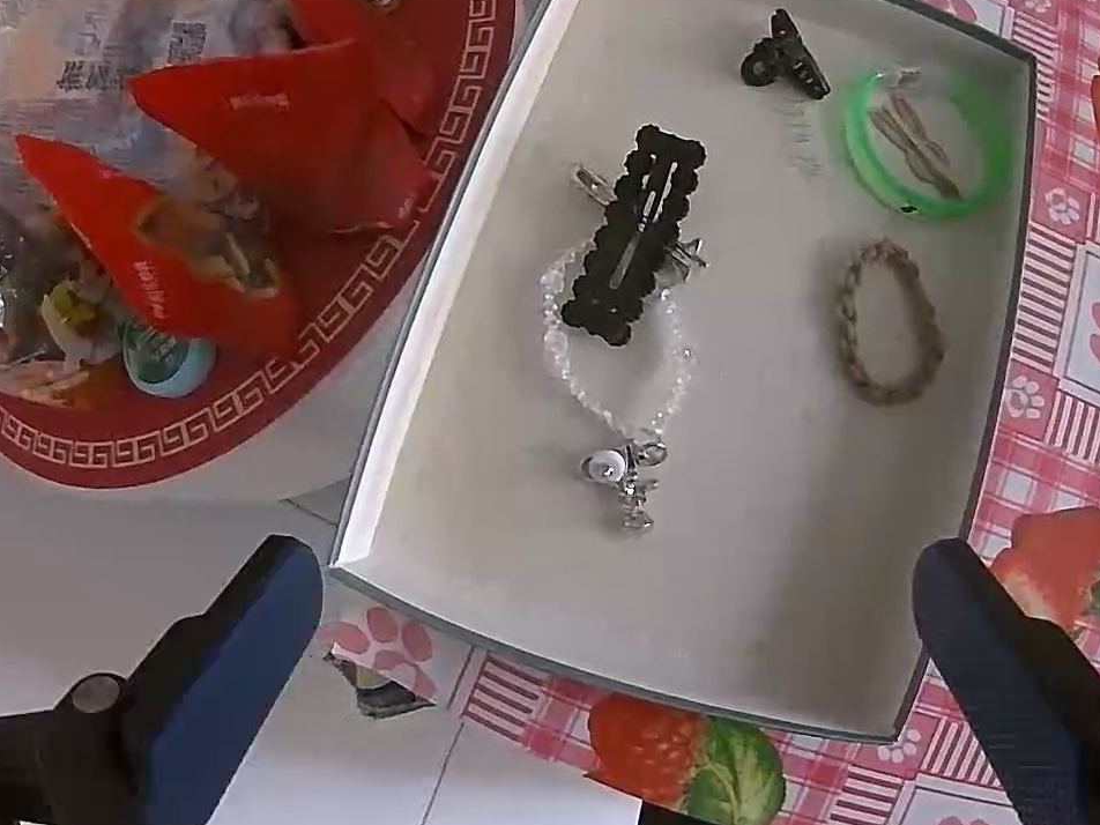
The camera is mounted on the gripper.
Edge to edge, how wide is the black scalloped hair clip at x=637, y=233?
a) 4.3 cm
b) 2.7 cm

b) 2.7 cm

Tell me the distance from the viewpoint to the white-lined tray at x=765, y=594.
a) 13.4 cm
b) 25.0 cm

b) 25.0 cm

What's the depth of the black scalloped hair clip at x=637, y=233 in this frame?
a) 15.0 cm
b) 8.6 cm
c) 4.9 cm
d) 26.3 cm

d) 26.3 cm

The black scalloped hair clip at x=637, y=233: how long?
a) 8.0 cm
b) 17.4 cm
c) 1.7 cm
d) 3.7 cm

a) 8.0 cm

